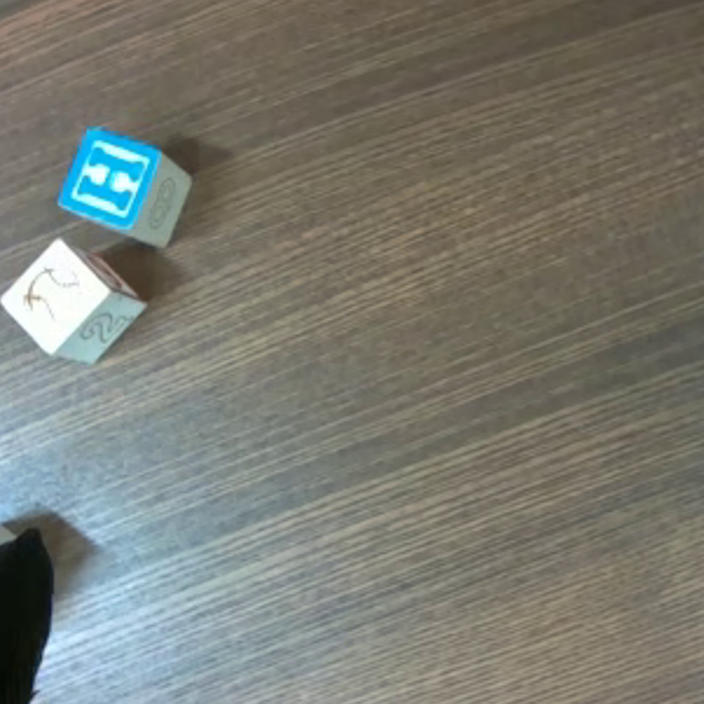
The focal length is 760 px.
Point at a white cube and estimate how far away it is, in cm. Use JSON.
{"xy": [73, 302], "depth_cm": 25.9}
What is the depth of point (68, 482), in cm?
28.0
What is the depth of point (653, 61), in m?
0.286
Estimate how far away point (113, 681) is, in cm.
26.6
